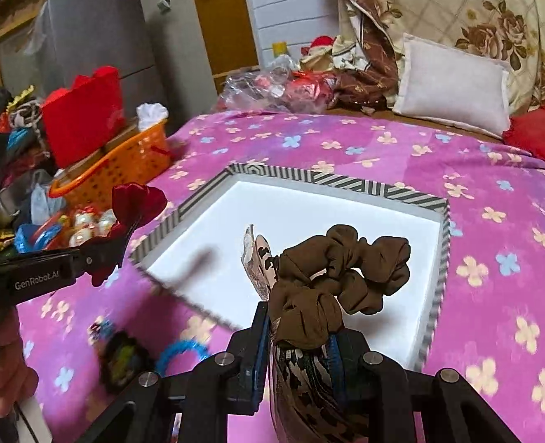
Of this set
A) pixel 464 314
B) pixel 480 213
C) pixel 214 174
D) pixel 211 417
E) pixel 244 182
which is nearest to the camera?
pixel 211 417

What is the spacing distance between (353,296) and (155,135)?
0.55 meters

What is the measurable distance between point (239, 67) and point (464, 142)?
3.781ft

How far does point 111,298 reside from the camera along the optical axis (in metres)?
0.28

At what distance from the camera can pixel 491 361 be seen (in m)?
0.13

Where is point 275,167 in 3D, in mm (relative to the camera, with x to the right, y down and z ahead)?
(4, -79, 366)

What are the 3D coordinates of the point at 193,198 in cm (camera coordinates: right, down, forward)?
(-11.4, -3.5, 35.7)

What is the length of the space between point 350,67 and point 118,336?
0.93 m

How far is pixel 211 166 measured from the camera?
0.52 m

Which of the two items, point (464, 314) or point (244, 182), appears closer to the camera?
point (464, 314)

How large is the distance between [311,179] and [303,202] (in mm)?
34

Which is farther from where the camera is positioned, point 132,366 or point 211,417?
point 132,366

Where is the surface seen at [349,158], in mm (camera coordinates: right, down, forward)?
(135, -115, 431)

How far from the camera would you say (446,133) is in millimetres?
463

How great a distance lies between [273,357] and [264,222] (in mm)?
241

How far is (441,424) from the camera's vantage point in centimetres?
4.1

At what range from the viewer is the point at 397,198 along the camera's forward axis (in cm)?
28.2

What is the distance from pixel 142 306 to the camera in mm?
262

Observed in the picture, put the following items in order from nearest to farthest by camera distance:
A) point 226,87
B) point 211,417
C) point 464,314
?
point 211,417, point 464,314, point 226,87

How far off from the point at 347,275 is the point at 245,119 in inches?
28.58

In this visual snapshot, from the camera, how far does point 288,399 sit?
8.6 centimetres

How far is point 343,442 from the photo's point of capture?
0.07 meters

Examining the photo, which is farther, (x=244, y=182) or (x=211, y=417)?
(x=244, y=182)
